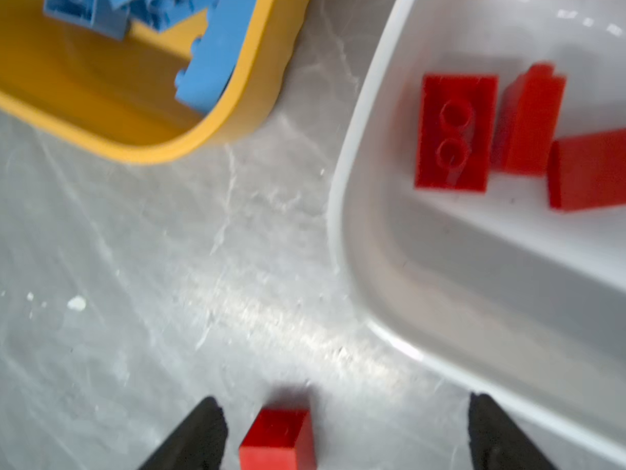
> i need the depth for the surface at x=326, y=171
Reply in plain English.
Depth: 18.9 centimeters.
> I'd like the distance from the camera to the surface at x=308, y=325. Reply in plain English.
The camera is 20.5 centimeters from the surface at x=308, y=325.
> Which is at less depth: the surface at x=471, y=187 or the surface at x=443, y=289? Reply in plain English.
It looks like the surface at x=471, y=187 is nearer.
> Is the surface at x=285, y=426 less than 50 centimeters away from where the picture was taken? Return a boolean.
true
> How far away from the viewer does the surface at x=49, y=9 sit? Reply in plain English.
That's 17.5 centimeters.
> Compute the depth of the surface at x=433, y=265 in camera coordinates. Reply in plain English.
That's 18.1 centimeters.
